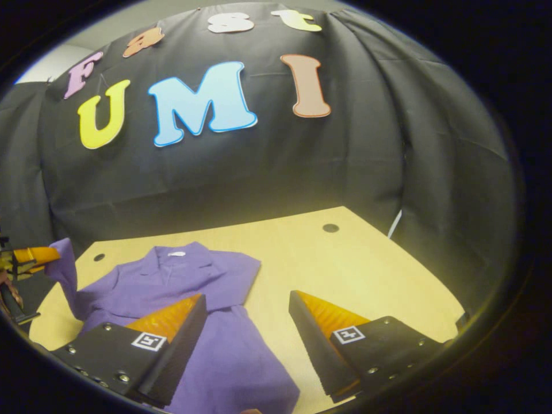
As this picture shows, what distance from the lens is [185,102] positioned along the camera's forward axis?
1.527ft

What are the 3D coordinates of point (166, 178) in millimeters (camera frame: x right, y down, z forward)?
(-371, -116, 550)

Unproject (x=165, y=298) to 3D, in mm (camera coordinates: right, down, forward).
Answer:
(-224, 224, 296)

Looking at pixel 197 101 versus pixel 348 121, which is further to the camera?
pixel 348 121

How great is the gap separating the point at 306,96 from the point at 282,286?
64.9 cm

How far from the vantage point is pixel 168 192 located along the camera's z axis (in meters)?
0.57

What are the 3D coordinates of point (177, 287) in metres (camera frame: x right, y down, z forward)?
(-0.200, 0.195, 0.315)

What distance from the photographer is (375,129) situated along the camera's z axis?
0.58 metres

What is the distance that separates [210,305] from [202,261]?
0.561ft

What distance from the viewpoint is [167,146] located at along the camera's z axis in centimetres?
51.1

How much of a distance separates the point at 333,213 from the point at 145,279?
0.66 m

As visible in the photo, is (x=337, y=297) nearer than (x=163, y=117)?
Yes

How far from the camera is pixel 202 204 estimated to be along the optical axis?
615 millimetres

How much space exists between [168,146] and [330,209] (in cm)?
65.7

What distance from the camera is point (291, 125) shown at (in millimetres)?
568

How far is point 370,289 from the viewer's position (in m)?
0.32

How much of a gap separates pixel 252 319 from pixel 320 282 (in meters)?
0.17

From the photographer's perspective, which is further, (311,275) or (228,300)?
(311,275)

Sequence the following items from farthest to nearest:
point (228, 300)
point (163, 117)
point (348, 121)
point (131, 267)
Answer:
point (348, 121), point (163, 117), point (131, 267), point (228, 300)

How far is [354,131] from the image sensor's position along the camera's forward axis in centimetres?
60.3

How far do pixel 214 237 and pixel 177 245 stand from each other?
0.410ft

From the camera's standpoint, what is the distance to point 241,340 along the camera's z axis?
21.6 centimetres

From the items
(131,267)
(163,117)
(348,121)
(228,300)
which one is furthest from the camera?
(348,121)
